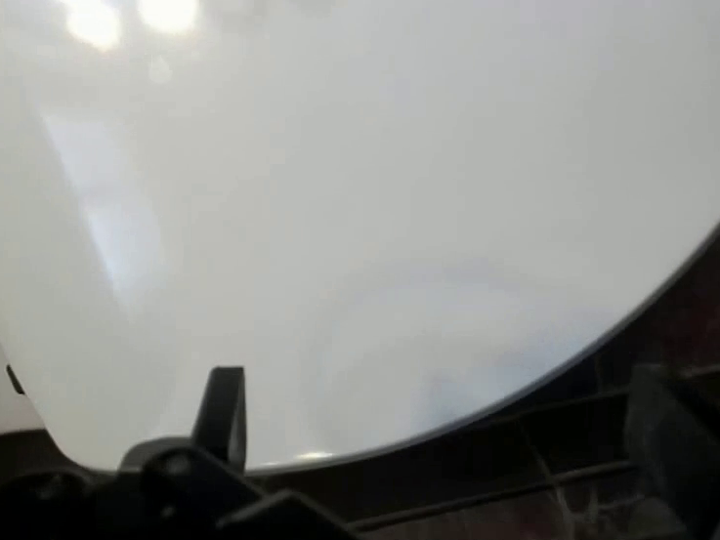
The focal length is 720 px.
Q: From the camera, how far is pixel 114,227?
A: Approx. 0.41 m
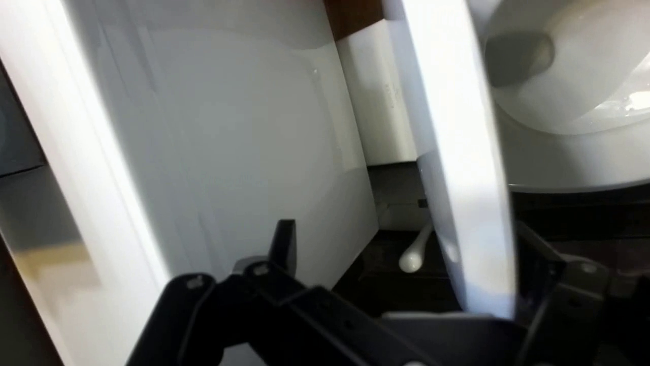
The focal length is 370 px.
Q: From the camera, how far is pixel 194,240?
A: Approx. 0.26 m
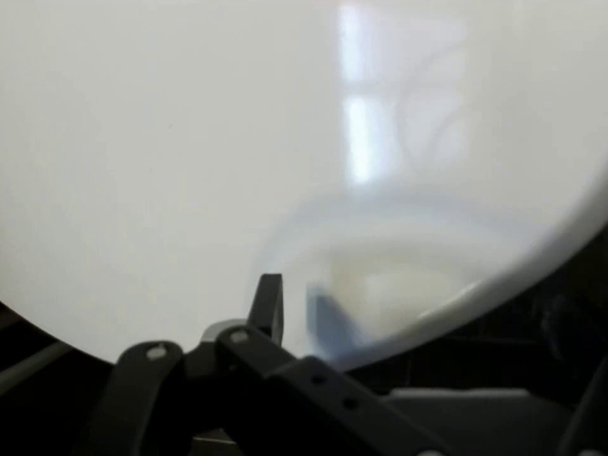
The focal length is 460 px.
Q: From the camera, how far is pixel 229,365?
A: Approx. 0.11 m
